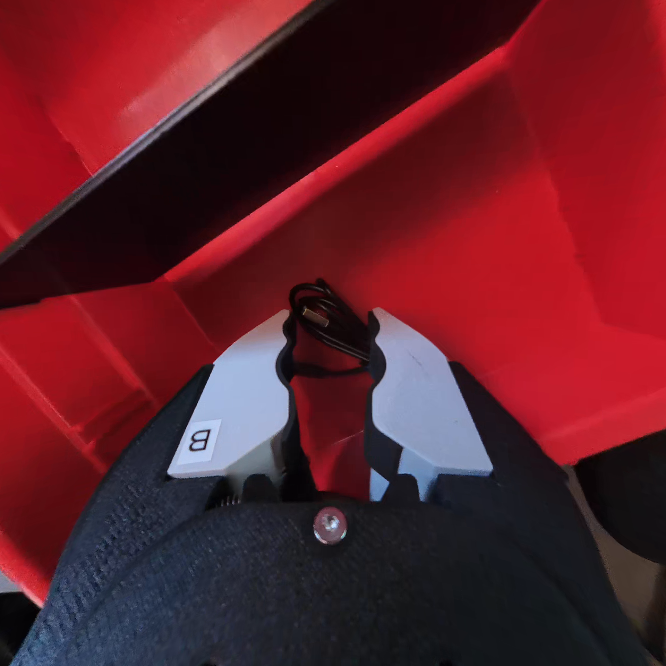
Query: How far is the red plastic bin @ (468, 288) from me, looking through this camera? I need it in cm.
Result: 14.0
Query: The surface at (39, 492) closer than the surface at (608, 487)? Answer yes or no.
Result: Yes
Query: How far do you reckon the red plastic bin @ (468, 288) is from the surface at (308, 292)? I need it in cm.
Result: 8.1
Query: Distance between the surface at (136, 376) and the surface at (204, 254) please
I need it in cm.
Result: 6.8
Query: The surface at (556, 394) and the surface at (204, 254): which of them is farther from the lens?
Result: surface at (204, 254)
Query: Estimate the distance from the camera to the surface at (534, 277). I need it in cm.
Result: 13.6
